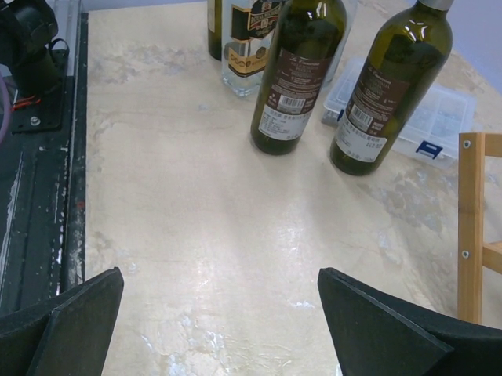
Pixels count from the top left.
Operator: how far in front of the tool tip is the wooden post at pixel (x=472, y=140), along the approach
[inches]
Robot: I'd say 6.5 inches.
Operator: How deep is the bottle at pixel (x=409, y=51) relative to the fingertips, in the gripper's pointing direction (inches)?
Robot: 9.8 inches or so.
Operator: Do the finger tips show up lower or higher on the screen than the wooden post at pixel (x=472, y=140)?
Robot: The finger tips are lower in the 2D image.
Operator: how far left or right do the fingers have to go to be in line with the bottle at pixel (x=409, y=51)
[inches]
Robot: Looks like 7.3 inches right.
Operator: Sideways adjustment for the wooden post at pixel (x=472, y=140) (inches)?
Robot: Roughly 8.8 inches right.
